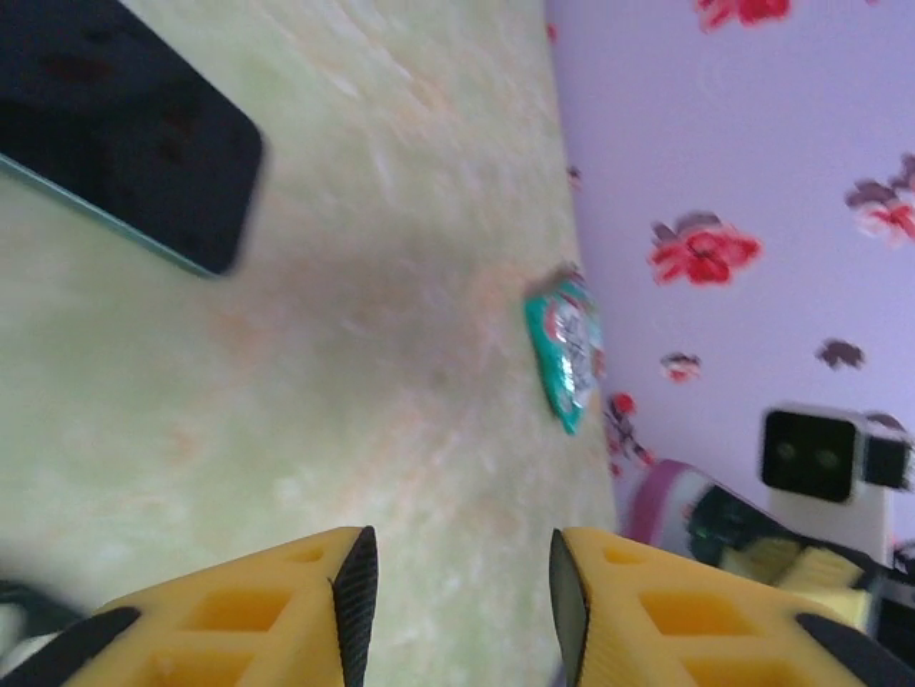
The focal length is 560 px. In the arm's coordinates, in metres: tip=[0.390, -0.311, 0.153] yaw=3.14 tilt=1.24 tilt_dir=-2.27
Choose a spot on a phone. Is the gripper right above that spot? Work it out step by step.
Phone: pixel (115, 129)
Spot straight below the gripper: (42, 511)
Error right in the image ~ -0.010 m (as if seen from straight overhead; perspective puts the point's pixel right of the landing spot)
Error up in the image ~ 0.118 m
Image right, in the arm's axes = (cos(yaw), sin(yaw)) = (cos(3.14), sin(3.14)) = (-1.000, 0.002)
Image up, in the arm's axes = (-sin(yaw), cos(yaw)) = (-0.002, -1.000)
Move = error right * image right + error up * image up = -0.010 * (-1.000, 0.002) + 0.118 * (-0.002, -1.000) = (0.010, -0.118) m
Goal = tip + move = (0.390, -0.311) + (0.010, -0.118) = (0.400, -0.429) m
Length of the move = sqrt(0.010**2 + (-0.118)**2) = 0.118 m
Lined up (within 0.02 m)? 0.118 >= 0.02, so no
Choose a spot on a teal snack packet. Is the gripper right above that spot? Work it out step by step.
Teal snack packet: pixel (565, 351)
Spot straight below the gripper: (42, 511)
Error right in the image ~ 0.392 m
Error up in the image ~ 0.147 m
Image right, in the arm's axes = (cos(yaw), sin(yaw)) = (cos(3.14), sin(3.14)) = (-1.000, 0.002)
Image up, in the arm's axes = (-sin(yaw), cos(yaw)) = (-0.002, -1.000)
Move = error right * image right + error up * image up = 0.392 * (-1.000, 0.002) + 0.147 * (-0.002, -1.000) = (-0.392, -0.146) m
Goal = tip + move = (0.390, -0.311) + (-0.392, -0.146) = (-0.002, -0.457) m
Length of the move = sqrt((-0.392)**2 + (-0.146)**2) = 0.418 m
Lined up (within 0.02 m)? 0.418 >= 0.02, so no
